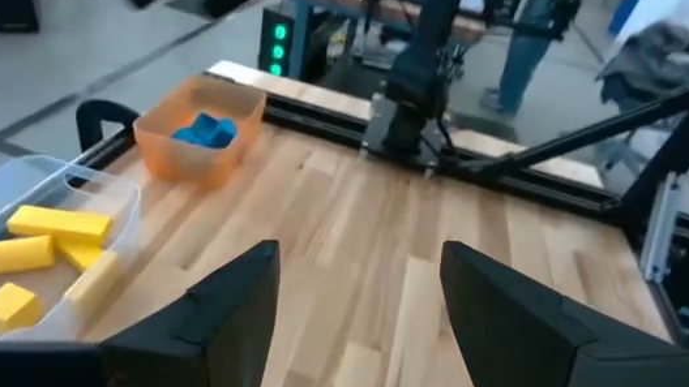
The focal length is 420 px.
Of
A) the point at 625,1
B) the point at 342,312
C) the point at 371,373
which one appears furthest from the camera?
the point at 625,1

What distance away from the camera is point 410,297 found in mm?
471

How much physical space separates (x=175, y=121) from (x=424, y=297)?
0.43m

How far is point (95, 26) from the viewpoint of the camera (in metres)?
3.06

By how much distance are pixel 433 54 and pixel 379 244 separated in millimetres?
275

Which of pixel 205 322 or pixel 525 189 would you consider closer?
pixel 205 322

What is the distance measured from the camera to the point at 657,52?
8.005ft

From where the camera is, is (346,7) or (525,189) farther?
(346,7)

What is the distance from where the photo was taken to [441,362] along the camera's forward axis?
16.30 inches

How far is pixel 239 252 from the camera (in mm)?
474

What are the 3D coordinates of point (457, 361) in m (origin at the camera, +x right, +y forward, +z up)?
(0.110, 0.419, -0.165)

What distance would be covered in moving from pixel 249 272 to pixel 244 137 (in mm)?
520

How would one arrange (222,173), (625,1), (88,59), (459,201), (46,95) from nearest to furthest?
(222,173) < (459,201) < (46,95) < (88,59) < (625,1)

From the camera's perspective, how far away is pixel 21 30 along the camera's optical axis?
2792mm

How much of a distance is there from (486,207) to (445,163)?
93mm

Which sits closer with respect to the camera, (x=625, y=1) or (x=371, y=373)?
(x=371, y=373)

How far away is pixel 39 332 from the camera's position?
1.015 feet

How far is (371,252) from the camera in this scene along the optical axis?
1.688 feet

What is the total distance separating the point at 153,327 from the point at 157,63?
310.4cm

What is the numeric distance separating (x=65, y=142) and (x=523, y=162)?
2.08 m

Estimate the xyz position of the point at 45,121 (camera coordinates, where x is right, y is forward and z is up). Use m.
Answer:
(-1.510, 2.052, 0.362)

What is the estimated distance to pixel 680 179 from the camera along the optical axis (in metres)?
0.59

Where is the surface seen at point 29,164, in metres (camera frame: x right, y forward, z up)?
(-0.318, 0.411, 0.029)
